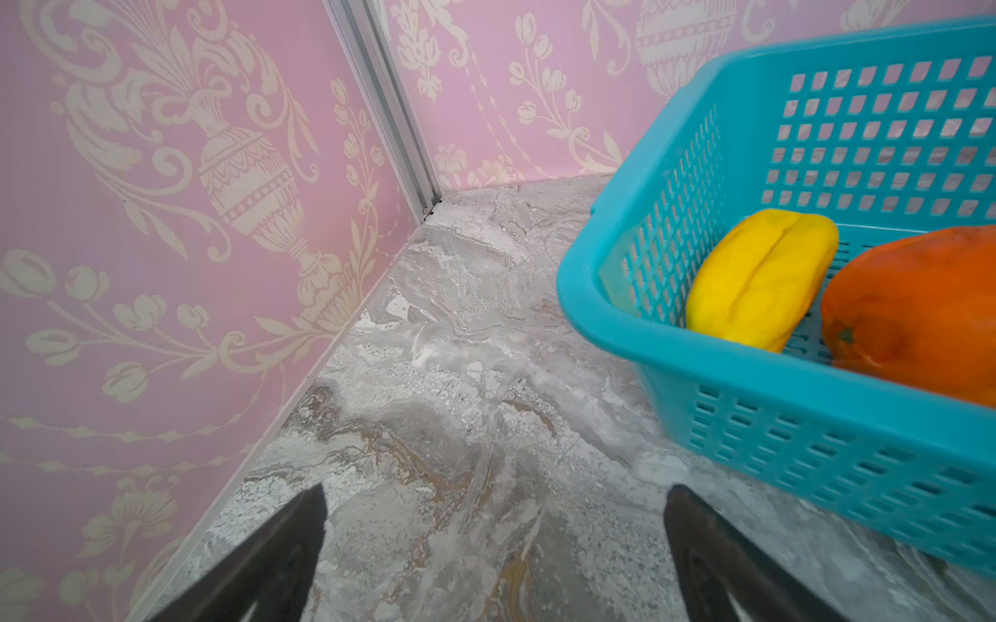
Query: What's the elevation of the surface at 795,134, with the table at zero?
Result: Approx. 6.2 centimeters
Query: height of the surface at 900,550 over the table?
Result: Approx. 0.0 centimeters
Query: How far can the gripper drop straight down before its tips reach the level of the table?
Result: Approx. 8.6 centimeters
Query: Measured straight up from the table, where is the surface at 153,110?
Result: Approx. 17.7 centimeters
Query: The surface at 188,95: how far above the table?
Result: Approx. 17.8 centimeters
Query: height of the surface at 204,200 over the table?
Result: Approx. 12.0 centimeters
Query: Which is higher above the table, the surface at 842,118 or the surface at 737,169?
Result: The surface at 842,118
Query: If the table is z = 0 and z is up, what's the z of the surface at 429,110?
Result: Approx. 8.4 centimeters
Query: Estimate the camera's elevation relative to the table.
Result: Approx. 18.3 centimeters
